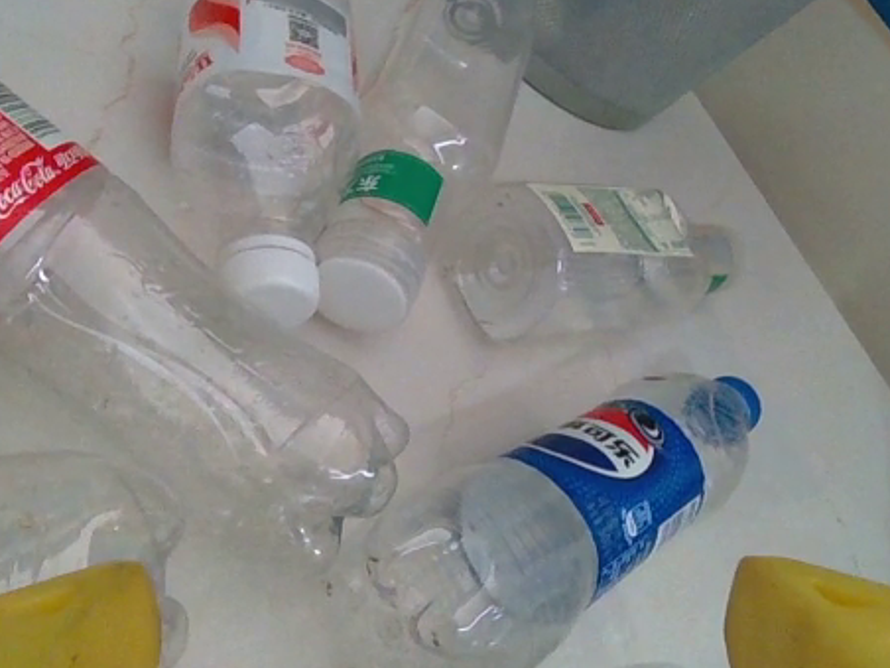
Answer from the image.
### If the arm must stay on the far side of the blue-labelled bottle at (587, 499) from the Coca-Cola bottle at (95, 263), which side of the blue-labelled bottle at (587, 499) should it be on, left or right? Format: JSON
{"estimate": "right"}

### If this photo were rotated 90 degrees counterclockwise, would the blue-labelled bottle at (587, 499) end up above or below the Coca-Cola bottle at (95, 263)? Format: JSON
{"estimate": "above"}

